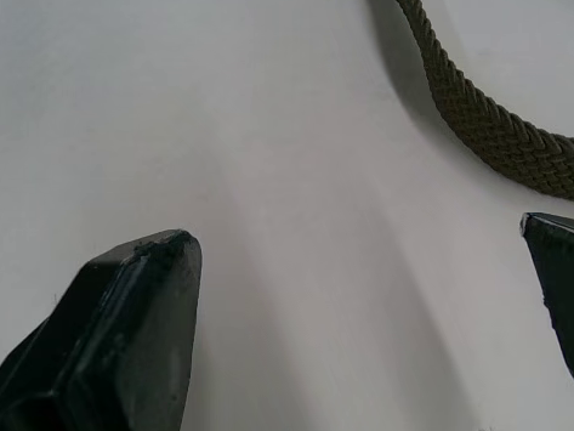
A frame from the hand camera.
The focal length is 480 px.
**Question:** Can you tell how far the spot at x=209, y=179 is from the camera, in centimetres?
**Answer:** The camera is 17.0 cm from the spot at x=209, y=179.

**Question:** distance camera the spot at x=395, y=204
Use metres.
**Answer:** Close to 0.164 m.

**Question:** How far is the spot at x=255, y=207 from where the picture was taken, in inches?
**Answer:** It's 6.5 in away.

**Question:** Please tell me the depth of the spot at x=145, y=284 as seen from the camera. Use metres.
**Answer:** 0.071 m or so.

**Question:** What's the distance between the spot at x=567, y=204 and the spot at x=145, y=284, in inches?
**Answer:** My estimate is 5.9 in.

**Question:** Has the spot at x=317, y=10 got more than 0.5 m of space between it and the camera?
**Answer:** No.

